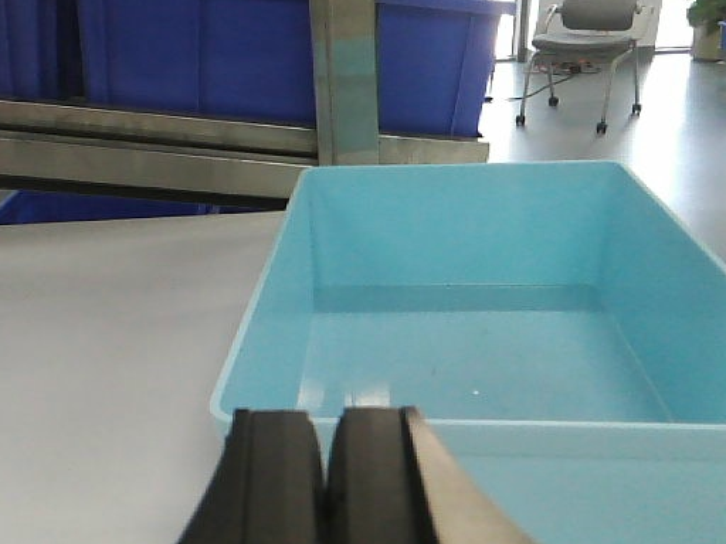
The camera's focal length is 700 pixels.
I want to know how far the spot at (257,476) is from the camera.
around 0.092 meters
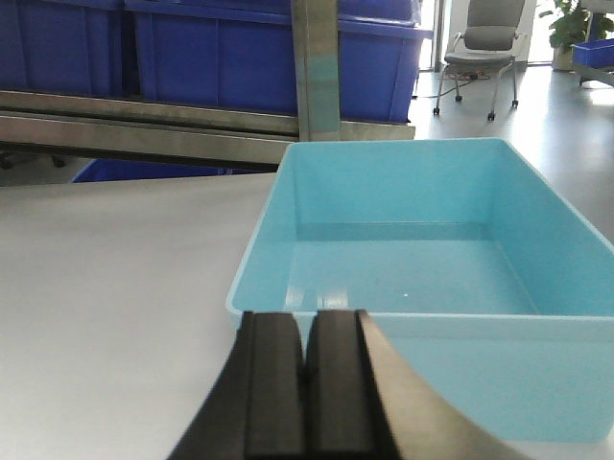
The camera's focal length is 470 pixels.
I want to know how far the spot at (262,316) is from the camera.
around 0.104 meters
